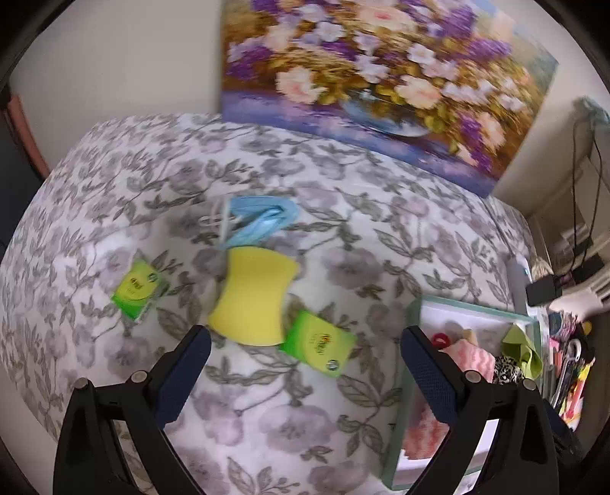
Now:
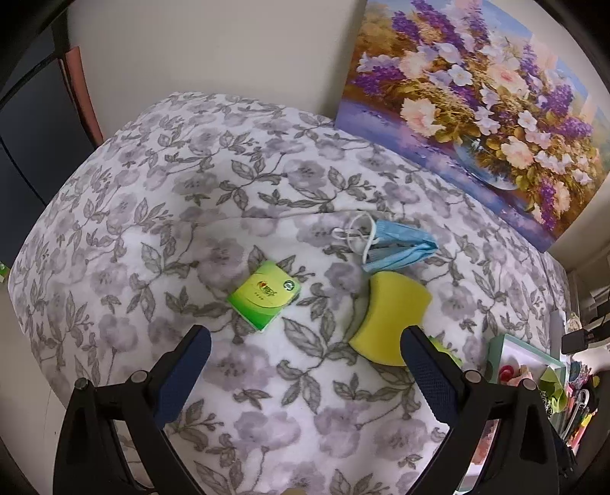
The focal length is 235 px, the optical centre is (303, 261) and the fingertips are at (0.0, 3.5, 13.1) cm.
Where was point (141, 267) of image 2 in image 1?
[65, 286]
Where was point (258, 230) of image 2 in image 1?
[139, 235]
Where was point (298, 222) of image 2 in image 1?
[168, 220]
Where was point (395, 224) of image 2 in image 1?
[258, 197]
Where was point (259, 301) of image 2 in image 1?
[131, 295]
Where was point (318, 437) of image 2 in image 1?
[202, 423]
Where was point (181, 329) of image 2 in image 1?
[91, 330]
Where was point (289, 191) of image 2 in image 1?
[168, 193]
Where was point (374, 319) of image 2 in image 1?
[228, 298]
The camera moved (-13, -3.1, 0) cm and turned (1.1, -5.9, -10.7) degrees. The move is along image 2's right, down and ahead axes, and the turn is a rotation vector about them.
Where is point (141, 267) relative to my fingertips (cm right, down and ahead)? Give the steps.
Same point in image 1: (65, 286)
Lens distortion: too large to triangulate
Depth ≈ 24.5 cm
Right of the camera ≈ -20.6 cm
Down from the camera ≈ 0.8 cm
Offset = (right, down, depth) - fingertips = (-20.6, 0.8, 24.5) - (0.0, 3.5, 13.1) = (-20.6, -2.7, 11.4) cm
Is that point where the fingertips would close? no
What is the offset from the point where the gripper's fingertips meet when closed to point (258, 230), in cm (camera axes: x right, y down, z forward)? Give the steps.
Same point in image 1: (139, 235)
Lens distortion: too large to triangulate
Depth ≈ 27.8 cm
Right of the camera ≈ -5.5 cm
Down from the camera ≈ -3.7 cm
Offset = (right, down, depth) - fingertips = (-5.5, -3.7, 27.8) - (0.0, 3.5, 13.1) = (-5.5, -7.2, 14.7) cm
Is that point where the fingertips would close? no
